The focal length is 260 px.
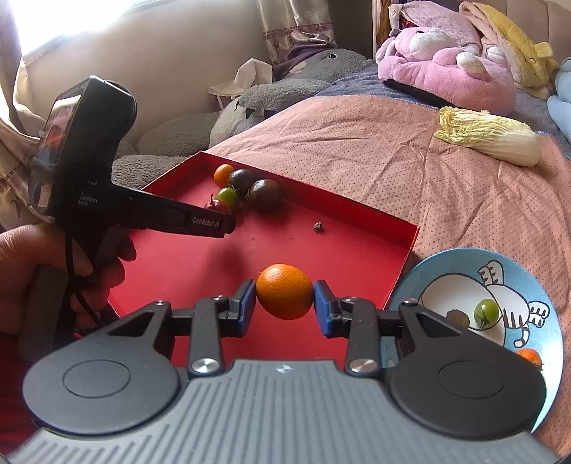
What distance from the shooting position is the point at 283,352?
7.99 inches

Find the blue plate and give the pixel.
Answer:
[516, 283]

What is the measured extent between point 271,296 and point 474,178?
0.354 meters

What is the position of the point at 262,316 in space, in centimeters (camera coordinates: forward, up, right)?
(22.8, -8.3, -2.0)

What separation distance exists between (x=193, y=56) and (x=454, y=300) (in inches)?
55.77

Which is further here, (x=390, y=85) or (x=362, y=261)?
(x=390, y=85)

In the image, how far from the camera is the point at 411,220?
11.48 inches

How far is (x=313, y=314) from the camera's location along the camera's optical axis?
0.224m

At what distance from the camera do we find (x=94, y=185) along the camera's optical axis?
0.113 metres

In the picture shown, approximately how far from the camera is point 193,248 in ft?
0.962

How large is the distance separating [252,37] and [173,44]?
483 millimetres

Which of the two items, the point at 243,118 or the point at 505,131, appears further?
the point at 243,118

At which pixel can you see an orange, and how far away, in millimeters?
[284,291], 129 millimeters

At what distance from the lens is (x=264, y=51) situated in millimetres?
1349

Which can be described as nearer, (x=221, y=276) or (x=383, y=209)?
(x=221, y=276)

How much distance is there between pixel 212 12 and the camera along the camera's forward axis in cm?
102.9

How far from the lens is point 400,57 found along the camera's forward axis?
52.4 cm

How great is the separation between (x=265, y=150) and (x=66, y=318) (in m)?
0.371

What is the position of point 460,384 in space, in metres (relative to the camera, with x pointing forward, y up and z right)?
(0.041, -0.035, 0.039)
